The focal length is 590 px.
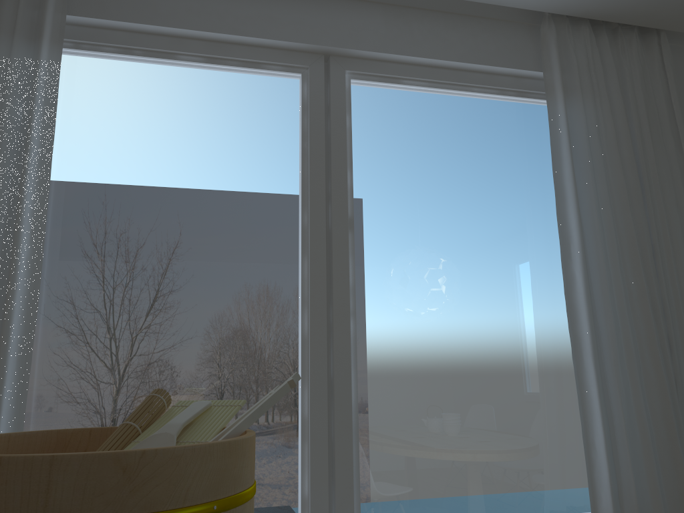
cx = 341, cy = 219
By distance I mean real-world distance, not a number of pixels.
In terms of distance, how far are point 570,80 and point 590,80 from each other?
0.08m

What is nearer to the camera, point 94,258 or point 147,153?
point 94,258

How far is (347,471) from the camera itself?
205 cm

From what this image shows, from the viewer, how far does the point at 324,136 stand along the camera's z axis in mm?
2369

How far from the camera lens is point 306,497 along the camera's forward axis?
6.62ft

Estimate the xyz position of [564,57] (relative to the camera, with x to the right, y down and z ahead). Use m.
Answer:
(1.00, -0.73, 2.66)

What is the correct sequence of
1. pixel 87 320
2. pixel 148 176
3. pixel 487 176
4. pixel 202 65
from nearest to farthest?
pixel 87 320 → pixel 148 176 → pixel 202 65 → pixel 487 176

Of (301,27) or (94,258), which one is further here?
(301,27)

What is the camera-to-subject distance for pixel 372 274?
7.55 feet

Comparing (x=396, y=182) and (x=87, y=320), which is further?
(x=396, y=182)

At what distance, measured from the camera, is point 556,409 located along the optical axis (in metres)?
2.34

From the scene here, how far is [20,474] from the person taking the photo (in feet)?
1.75

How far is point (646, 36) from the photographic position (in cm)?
280

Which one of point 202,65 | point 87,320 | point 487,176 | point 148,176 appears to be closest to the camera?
point 87,320

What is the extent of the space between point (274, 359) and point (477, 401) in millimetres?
804

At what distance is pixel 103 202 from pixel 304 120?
824 mm

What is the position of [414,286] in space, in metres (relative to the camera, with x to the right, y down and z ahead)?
(0.29, 0.27, 2.33)

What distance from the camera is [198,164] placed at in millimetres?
2246

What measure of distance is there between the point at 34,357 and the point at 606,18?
8.82ft

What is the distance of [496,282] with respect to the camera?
7.94ft

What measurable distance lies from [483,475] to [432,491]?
21 centimetres

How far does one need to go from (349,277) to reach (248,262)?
15.2 inches

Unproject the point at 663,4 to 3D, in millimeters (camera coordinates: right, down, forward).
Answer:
(1399, -934, 2571)
